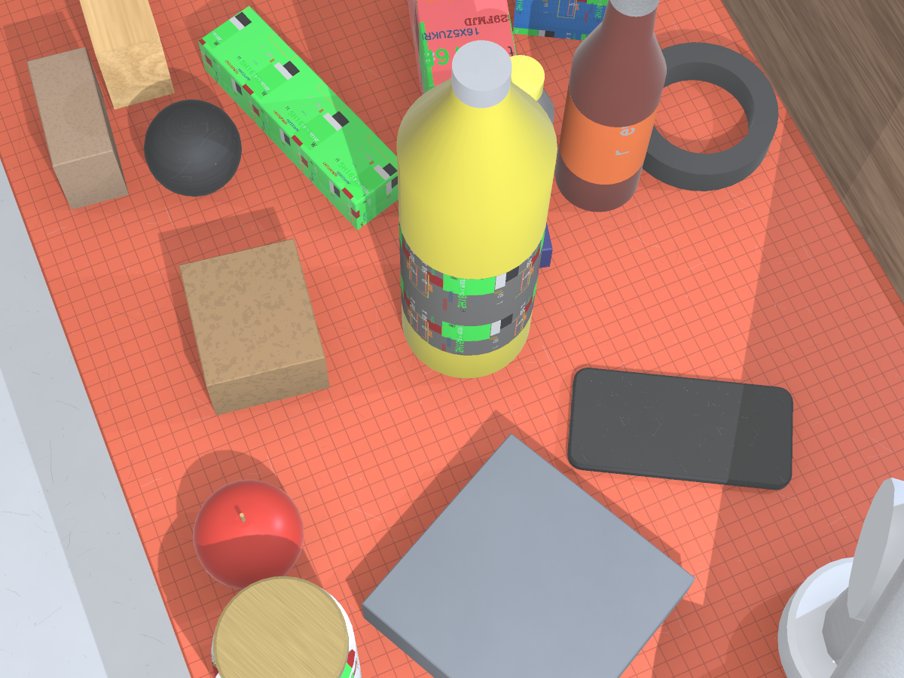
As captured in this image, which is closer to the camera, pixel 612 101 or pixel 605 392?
pixel 612 101

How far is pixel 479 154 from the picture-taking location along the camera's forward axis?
2.636 feet

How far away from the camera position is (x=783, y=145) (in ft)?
3.665

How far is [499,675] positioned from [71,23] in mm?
580

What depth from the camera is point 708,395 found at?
103.1 cm

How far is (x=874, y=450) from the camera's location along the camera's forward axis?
3.367ft

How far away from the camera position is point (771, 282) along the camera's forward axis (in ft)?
3.523

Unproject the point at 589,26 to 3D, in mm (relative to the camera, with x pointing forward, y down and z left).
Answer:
(1132, -229, -101)

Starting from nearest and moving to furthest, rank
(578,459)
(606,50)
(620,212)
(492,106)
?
(492,106) < (606,50) < (578,459) < (620,212)

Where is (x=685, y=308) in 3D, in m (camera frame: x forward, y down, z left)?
(1.065, -0.021, -0.161)

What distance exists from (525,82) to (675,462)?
0.870 ft

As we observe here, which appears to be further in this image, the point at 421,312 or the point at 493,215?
the point at 421,312

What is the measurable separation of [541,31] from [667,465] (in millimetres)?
345

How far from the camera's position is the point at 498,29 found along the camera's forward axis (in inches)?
41.84

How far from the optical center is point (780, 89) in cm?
153.1

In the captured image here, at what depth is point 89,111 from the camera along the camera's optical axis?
1.047 m

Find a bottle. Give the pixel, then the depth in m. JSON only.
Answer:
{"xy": [472, 214], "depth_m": 0.827}

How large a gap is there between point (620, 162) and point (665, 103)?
4.77 inches

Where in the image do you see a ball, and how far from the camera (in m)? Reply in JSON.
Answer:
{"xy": [193, 148], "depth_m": 1.037}
